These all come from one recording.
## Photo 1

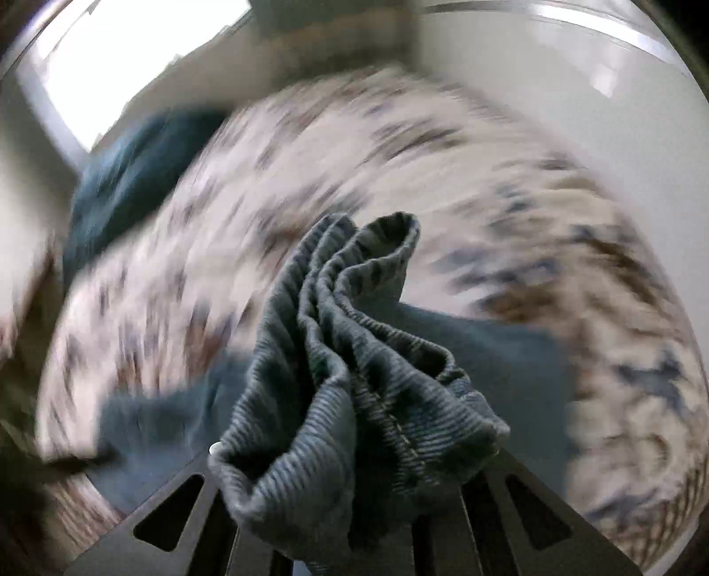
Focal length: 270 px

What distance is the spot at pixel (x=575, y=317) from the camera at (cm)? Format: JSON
{"result_cm": 23.2}
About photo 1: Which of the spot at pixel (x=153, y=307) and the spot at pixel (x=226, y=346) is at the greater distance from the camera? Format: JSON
{"result": "spot at pixel (x=153, y=307)"}
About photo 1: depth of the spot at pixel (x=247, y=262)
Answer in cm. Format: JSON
{"result_cm": 40.7}
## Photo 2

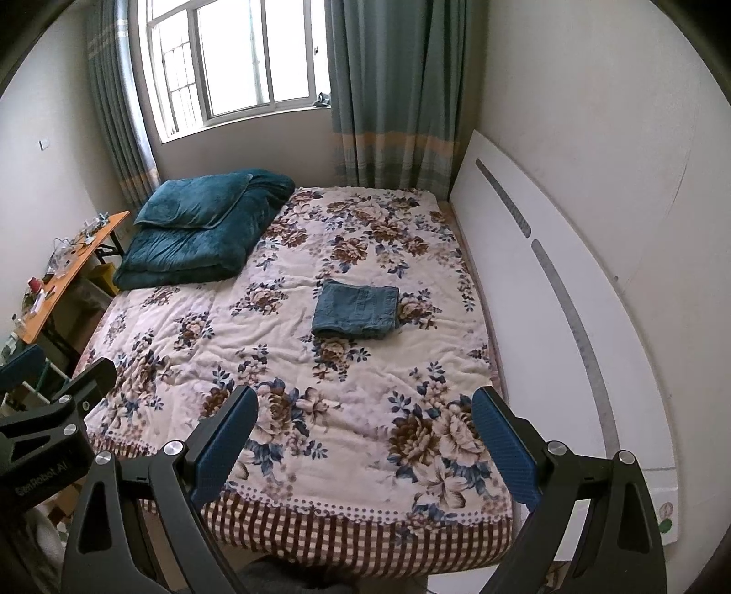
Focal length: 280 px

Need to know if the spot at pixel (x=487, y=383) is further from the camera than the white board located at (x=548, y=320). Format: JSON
{"result": true}
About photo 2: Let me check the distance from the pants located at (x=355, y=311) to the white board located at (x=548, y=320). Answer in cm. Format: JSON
{"result_cm": 62.1}
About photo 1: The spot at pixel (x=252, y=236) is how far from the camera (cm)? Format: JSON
{"result_cm": 44.2}
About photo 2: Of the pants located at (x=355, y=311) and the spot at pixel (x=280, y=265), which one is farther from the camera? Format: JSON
{"result": "spot at pixel (x=280, y=265)"}
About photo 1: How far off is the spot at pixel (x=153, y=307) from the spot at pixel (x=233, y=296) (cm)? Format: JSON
{"result_cm": 22.0}
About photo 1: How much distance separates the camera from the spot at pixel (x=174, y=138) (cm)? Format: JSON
{"result_cm": 70.1}
